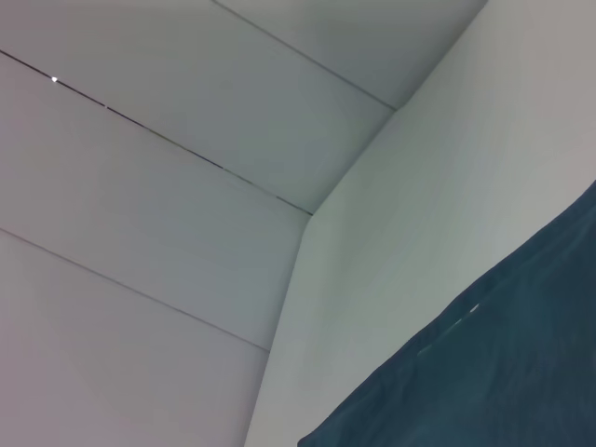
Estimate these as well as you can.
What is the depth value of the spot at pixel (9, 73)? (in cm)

Roughly 117.5 cm

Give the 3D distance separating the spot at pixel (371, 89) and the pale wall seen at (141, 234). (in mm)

Roughly 531 mm

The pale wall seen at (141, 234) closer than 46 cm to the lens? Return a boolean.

False

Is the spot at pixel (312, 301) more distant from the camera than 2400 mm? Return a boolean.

False

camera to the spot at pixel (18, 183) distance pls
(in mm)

Roughly 1071 mm

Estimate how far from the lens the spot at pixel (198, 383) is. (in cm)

Roughly 103.6 cm

